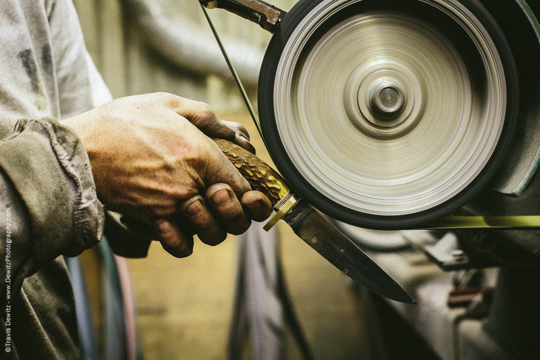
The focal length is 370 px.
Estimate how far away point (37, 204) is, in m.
0.265
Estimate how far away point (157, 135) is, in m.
0.320
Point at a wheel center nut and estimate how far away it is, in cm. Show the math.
Position in the image: (386, 100)
Edge pixels: (384, 118), (388, 81)
Span in the image = √((388 - 384)² + (118 - 81)²) = 37 px
Physical span ≈ 3.4 cm
Depth = focal length × physical span / span in the image = 370 × 3.4 / 37 = 34.0 cm
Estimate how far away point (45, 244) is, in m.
0.272
